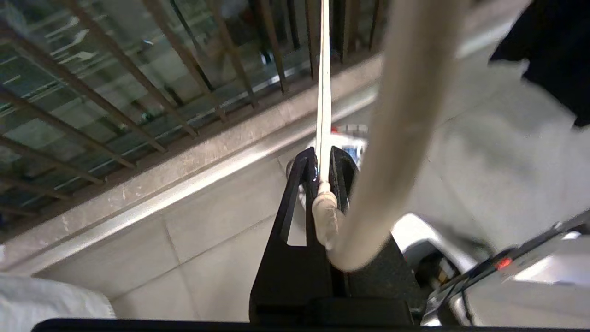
- deeper object, the spot at (484, 97) vs the spot at (42, 222): the spot at (484, 97)
- the spot at (18, 268) distance from lens: 1.2 m
- the spot at (509, 77) distance to camera: 1.5 m
- the spot at (183, 165) camera range: 1.2 m
- the spot at (41, 249) z-depth: 1.2 m
- lens-to-spot at (139, 123) distance: 1.0 m
